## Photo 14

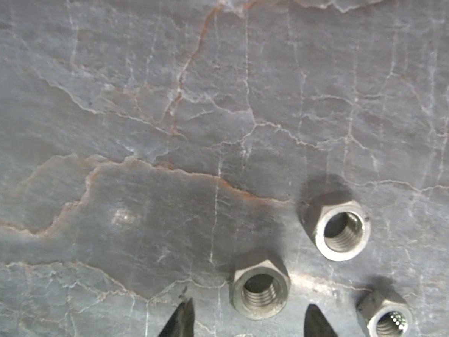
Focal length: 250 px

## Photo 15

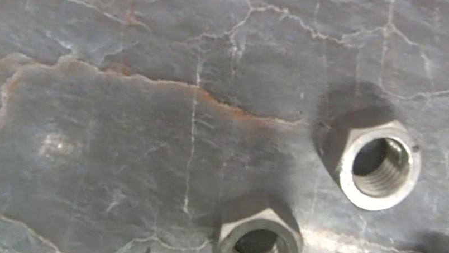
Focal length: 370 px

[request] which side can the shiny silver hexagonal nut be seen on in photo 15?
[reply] right
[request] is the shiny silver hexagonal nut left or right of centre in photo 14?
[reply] right
